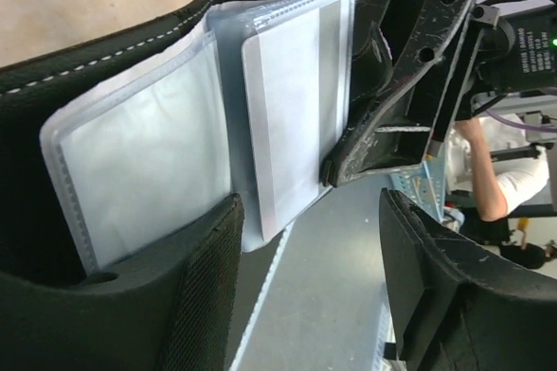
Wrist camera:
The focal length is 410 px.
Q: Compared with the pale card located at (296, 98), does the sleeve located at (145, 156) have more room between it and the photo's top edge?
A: yes
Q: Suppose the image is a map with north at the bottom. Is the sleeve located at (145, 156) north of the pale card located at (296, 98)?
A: yes
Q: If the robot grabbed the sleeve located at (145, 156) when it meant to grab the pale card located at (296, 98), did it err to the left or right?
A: left
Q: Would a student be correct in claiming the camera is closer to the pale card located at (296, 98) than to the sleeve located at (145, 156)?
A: no
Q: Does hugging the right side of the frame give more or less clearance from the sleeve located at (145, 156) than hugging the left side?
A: more
